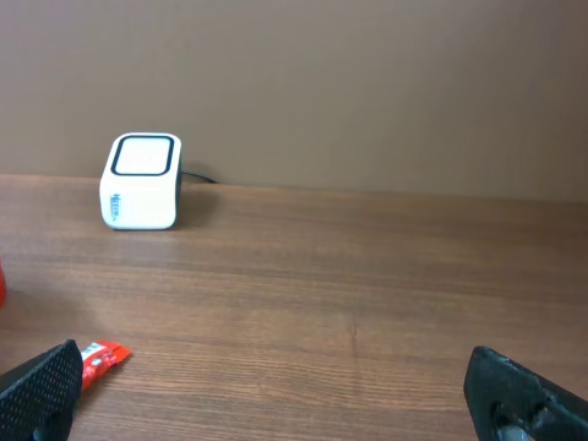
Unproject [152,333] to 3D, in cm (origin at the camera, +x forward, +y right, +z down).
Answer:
(33.5, -12.2, 9.7)

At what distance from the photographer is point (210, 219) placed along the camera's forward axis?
0.52 m

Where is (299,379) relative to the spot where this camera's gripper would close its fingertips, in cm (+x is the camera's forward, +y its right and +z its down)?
(21.1, 0.9, 8.8)

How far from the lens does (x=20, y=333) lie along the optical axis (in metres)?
0.32

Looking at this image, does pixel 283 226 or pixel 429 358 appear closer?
pixel 429 358

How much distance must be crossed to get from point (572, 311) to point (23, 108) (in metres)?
0.75

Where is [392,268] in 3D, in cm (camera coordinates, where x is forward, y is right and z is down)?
(45.0, 10.9, 5.4)

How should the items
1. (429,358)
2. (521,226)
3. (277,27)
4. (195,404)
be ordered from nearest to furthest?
(195,404), (429,358), (277,27), (521,226)

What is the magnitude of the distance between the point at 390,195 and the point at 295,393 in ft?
1.31

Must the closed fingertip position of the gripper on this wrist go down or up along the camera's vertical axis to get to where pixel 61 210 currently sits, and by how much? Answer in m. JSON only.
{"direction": "up", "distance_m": 0.048}

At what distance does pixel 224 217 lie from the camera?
529 mm

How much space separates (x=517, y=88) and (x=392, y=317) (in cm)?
40.3

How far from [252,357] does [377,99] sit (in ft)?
1.34

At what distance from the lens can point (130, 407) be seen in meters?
0.27

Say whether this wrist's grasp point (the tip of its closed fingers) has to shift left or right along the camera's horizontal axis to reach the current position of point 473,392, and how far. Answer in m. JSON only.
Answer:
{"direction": "right", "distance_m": 0.047}

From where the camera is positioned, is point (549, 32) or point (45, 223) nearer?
point (45, 223)

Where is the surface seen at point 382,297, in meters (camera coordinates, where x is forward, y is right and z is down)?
(0.404, 0.088, 0.077)

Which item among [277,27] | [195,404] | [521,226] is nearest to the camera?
[195,404]

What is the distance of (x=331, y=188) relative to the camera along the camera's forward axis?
63.6cm

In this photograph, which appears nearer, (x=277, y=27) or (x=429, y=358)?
(x=429, y=358)

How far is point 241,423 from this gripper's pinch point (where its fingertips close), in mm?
205

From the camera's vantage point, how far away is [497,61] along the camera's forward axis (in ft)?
1.81

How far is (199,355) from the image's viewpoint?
31.7 cm

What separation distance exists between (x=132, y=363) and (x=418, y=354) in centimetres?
23.3

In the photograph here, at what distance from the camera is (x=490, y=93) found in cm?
57.2

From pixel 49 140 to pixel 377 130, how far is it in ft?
1.65

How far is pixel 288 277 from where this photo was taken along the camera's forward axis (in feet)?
1.38
